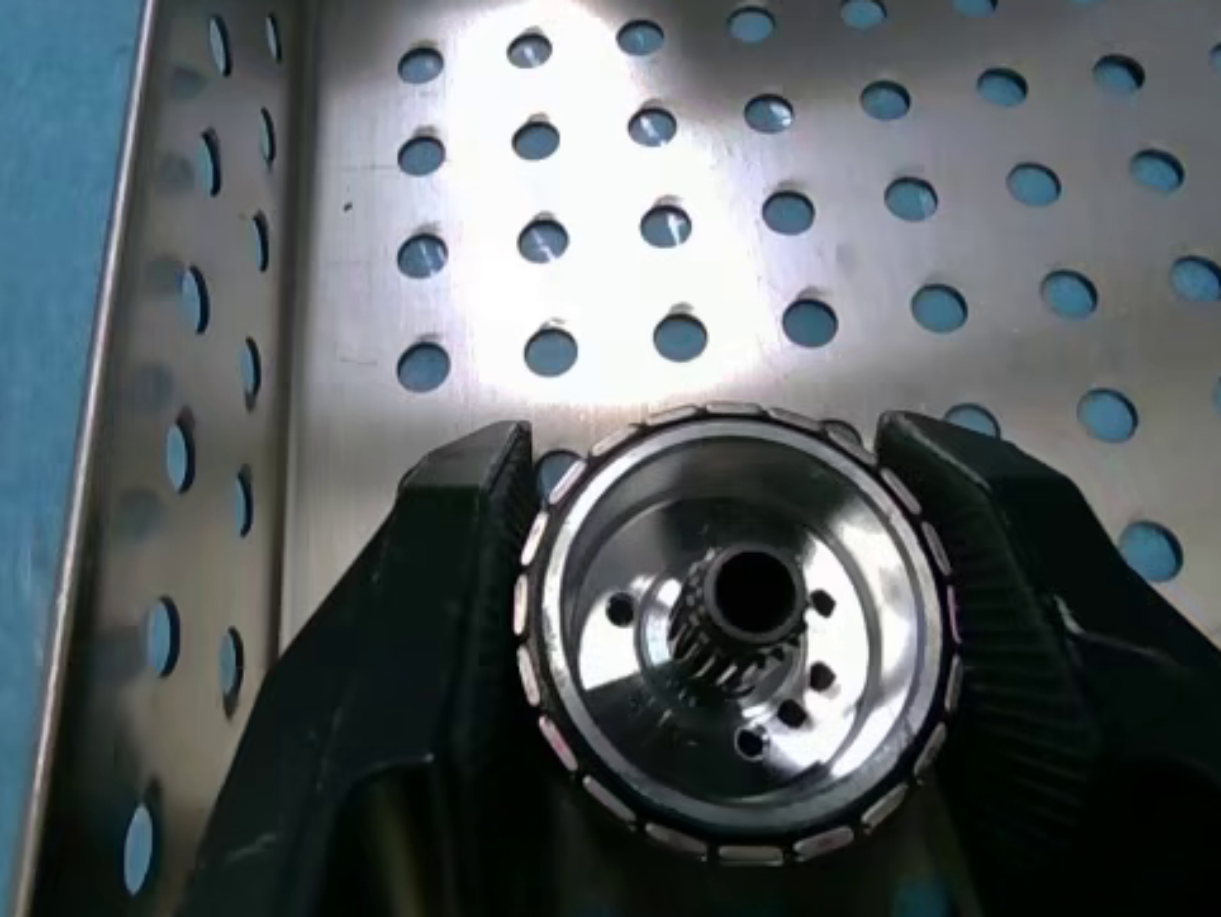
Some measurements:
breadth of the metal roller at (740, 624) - 0.034m.
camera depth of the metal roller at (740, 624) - 0.077m.
